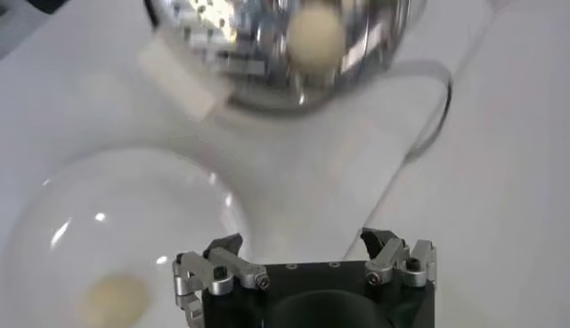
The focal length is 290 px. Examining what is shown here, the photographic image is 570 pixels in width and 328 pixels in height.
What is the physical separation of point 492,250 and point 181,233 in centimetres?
51.2

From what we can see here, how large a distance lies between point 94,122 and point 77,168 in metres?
0.068

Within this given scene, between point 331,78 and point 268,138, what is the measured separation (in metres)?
0.173

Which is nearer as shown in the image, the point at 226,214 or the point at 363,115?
the point at 226,214

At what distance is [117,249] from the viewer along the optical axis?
16.64 inches

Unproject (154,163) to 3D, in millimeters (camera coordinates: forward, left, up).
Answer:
(433, 197, 9)

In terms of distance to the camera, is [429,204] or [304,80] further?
[429,204]

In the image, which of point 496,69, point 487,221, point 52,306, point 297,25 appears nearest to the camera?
point 297,25

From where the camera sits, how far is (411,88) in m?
0.611

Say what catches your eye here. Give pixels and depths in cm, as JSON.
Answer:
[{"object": "plate baozi", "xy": [114, 299], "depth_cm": 41.6}, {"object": "steamer", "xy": [223, 53], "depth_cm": 33.5}]

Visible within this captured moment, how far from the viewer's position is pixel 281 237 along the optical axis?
0.527 metres

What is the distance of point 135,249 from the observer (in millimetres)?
432

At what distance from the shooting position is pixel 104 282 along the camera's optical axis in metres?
0.414

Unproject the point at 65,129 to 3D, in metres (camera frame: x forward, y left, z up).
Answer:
(0.399, 0.306, 0.055)

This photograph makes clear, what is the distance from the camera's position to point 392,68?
0.593 metres

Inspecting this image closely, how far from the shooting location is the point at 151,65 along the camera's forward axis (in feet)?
0.879

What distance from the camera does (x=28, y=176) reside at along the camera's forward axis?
0.385 metres

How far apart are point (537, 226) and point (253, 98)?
0.521m
